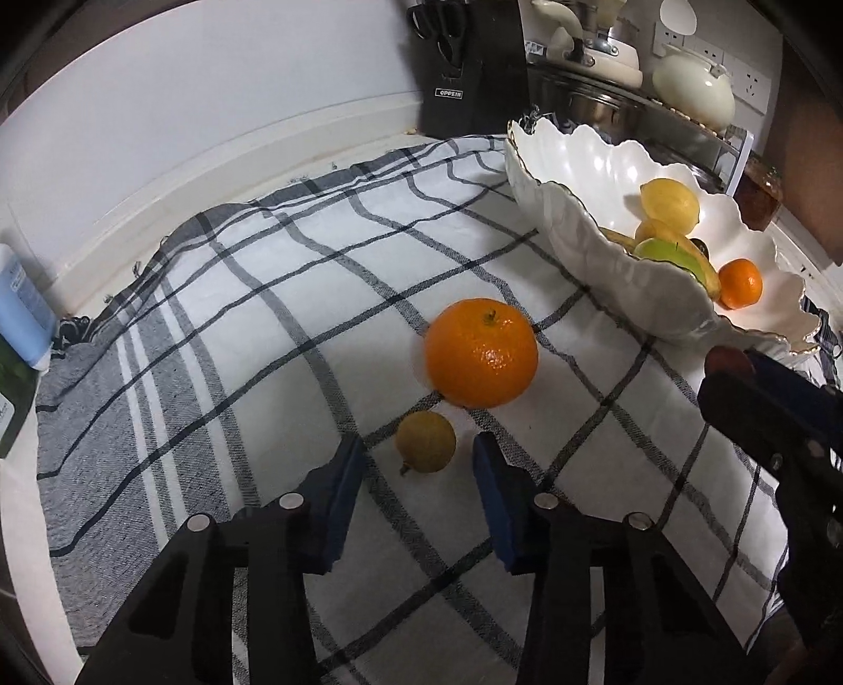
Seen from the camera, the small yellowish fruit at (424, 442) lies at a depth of 0.11 m.
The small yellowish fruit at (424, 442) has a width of 0.02 m.
